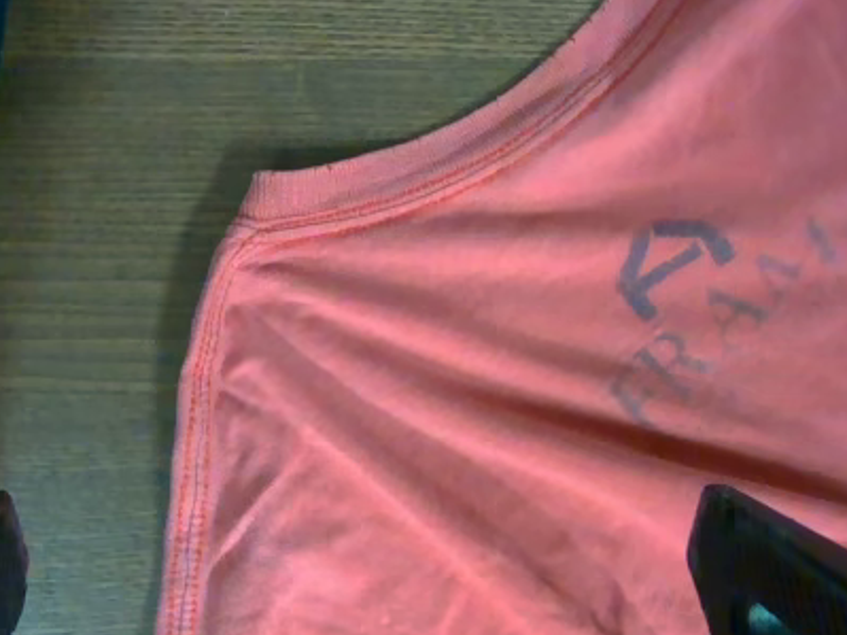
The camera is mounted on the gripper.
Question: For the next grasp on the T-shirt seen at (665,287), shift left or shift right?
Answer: right

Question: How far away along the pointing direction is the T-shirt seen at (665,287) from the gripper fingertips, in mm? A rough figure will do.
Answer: 138 mm

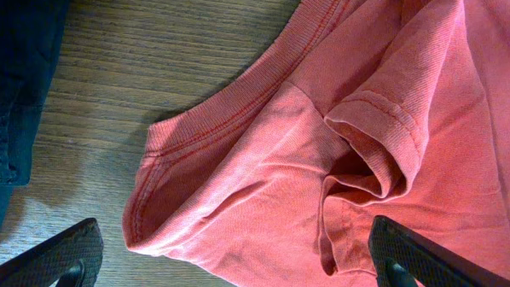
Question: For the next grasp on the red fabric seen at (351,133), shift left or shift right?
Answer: right

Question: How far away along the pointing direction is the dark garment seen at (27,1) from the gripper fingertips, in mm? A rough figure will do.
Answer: 52 mm

